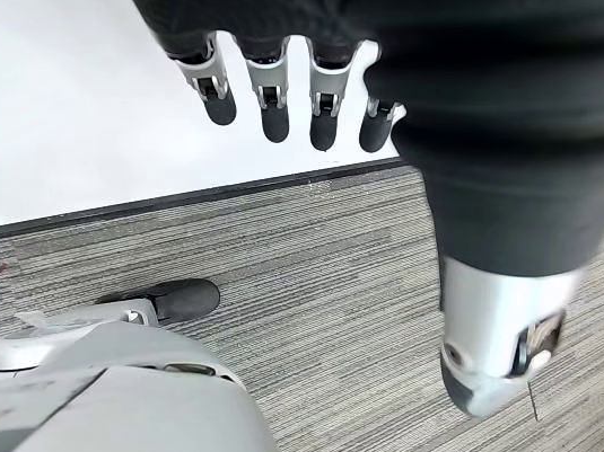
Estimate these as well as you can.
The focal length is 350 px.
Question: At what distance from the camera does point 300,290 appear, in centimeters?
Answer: It's roughly 59.1 cm from the lens.

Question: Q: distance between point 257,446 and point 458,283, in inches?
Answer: My estimate is 3.3 in.

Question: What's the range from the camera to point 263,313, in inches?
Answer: I'd say 22.3 in.

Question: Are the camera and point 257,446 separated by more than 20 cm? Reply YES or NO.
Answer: NO

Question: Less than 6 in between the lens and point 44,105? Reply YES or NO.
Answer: NO

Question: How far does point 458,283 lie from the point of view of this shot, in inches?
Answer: I'd estimate 2.7 in.

